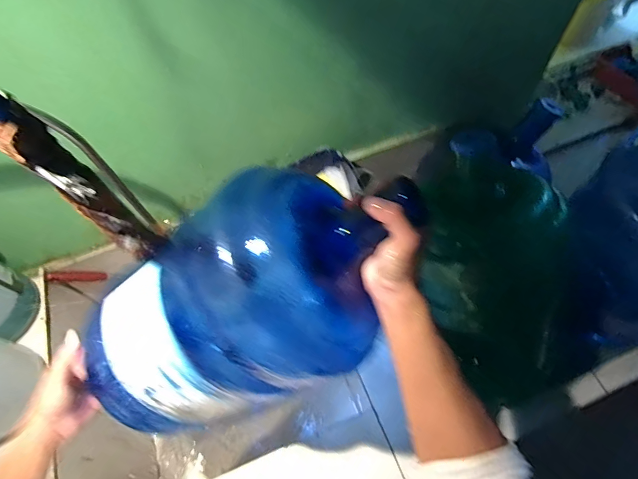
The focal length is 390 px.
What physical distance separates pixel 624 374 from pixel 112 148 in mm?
1042

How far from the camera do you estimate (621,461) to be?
1534 millimetres

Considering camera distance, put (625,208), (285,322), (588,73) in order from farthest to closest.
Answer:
(588,73) > (625,208) > (285,322)

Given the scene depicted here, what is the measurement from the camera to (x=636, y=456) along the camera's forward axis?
1432 millimetres

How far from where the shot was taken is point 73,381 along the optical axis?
503mm

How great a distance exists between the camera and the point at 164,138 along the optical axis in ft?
2.27

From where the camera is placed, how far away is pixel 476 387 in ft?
2.29

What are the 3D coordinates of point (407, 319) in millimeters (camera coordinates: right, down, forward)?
(86, 78, 377)

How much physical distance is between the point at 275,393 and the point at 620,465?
5.589 ft

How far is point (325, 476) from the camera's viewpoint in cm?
58.4

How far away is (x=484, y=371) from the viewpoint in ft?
2.28

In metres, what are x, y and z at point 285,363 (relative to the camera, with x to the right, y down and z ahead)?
(-0.037, 0.134, 0.417)

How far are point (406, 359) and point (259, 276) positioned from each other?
17.0 centimetres

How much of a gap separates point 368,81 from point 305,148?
179 mm

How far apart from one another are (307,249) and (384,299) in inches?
3.74

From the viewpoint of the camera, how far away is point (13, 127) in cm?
26.2

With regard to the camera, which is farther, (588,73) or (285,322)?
(588,73)

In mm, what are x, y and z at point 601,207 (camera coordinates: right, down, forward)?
(431, -48, 589)

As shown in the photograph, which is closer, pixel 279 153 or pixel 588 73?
pixel 279 153

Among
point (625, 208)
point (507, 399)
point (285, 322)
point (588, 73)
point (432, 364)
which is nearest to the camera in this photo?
point (432, 364)

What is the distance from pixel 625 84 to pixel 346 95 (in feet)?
2.96

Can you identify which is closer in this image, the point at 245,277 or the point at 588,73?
the point at 245,277

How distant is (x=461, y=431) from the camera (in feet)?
1.14
